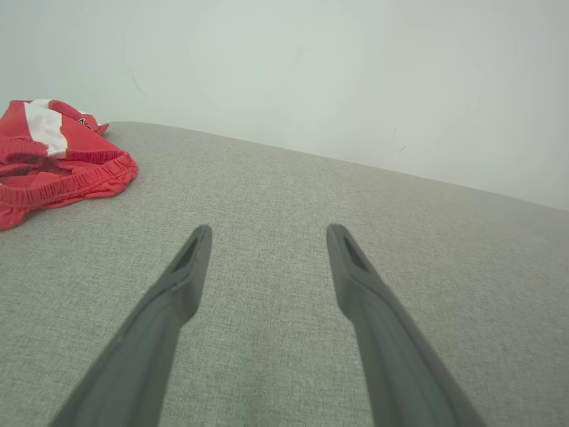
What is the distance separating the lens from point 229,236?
25.3cm

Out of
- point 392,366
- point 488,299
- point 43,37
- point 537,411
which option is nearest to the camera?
point 392,366

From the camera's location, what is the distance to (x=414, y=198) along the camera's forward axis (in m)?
0.40

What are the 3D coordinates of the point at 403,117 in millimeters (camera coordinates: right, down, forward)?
(248, -201, 618)

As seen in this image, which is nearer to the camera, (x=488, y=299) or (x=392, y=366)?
(x=392, y=366)

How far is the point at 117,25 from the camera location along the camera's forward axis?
0.53 metres

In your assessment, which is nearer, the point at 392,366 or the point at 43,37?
the point at 392,366

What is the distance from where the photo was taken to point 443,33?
54.2 cm

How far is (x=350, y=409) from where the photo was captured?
0.17 metres

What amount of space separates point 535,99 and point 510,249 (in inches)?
17.87

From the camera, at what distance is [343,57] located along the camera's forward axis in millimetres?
563

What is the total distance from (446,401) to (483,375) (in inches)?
7.97

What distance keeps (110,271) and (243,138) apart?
483mm

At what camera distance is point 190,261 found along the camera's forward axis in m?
0.09

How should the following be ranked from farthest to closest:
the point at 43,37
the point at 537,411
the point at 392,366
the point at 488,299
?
the point at 43,37 → the point at 488,299 → the point at 537,411 → the point at 392,366

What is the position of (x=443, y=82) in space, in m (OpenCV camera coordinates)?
(0.313, -0.258, 0.584)

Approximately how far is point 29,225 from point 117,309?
0.12m

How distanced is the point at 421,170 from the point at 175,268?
691mm

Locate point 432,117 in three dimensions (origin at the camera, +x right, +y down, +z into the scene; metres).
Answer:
(0.308, -0.200, 0.617)

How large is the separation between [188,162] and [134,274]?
0.18 metres

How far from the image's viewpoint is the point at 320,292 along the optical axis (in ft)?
0.74

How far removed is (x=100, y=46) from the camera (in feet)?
1.79

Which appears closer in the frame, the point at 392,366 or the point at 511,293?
the point at 392,366
